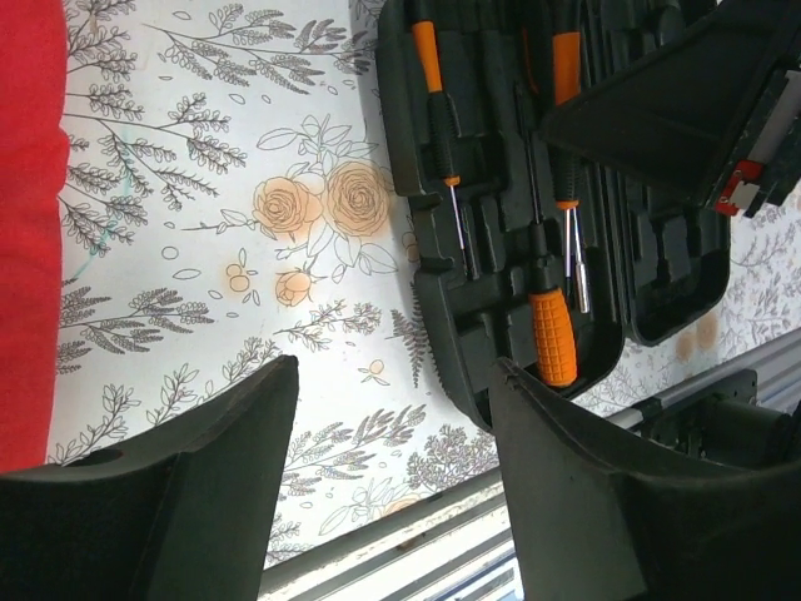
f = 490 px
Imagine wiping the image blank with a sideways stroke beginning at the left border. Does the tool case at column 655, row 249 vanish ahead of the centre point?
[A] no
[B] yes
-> A
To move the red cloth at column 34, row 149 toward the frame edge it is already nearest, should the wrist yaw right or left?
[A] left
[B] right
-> B
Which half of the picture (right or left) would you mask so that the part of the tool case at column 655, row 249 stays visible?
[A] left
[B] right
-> A
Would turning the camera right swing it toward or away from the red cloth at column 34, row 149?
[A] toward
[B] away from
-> B
